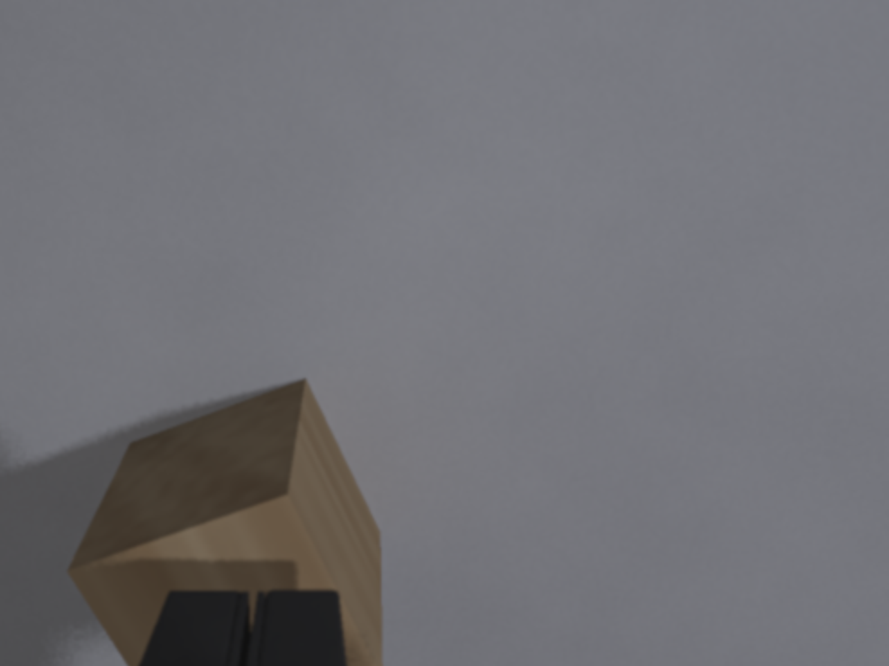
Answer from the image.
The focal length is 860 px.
In gripper terms, how much left/right and up/down until the tool tip points at the point at (452, 191)? Answer in a sentence. The move is 0.9 inches to the right and 1.6 inches up.
In gripper terms, how much left/right and up/down until the tool tip points at the cube? Answer in a sentence. The move is 0.1 inches to the left and 0.4 inches up.
In gripper terms, how much left/right and up/down until the tool tip points at the point at (888, 193)? Answer in a sentence. The move is 3.1 inches to the right and 1.6 inches up.
Quick check: fingertips to the cube, along the approach axis, how far? Tell me briefly. Approx. 0.3 inches.
